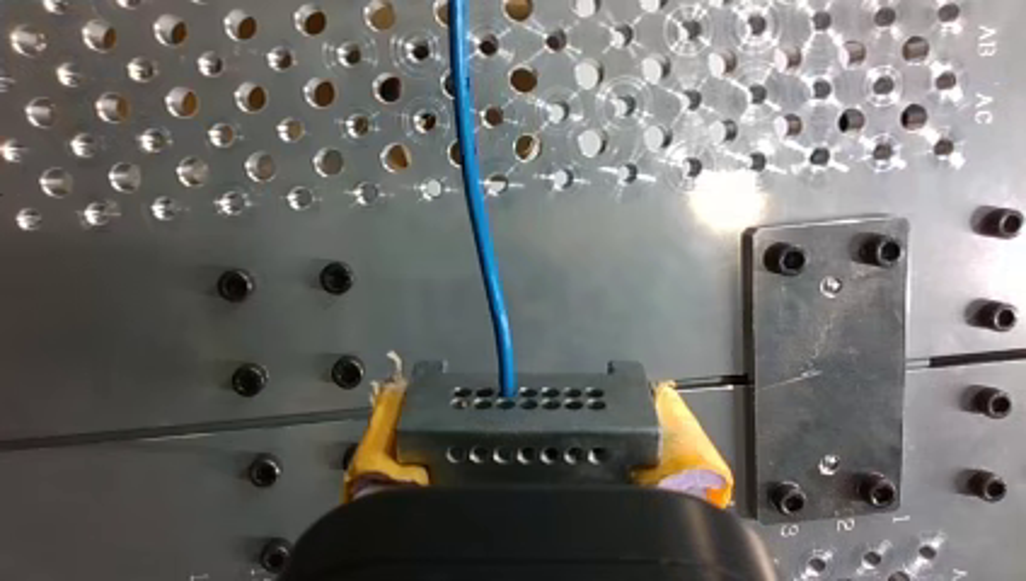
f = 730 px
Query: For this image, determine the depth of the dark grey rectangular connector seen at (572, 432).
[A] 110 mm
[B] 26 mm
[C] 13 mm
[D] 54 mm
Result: A
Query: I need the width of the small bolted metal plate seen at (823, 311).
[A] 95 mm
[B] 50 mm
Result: B
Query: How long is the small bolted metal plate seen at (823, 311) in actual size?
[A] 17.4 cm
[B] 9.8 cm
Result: B
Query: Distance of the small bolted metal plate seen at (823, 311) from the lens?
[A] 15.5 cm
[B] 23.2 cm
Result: B
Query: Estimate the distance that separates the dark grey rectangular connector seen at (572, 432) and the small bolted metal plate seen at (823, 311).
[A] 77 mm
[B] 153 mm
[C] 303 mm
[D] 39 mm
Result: B
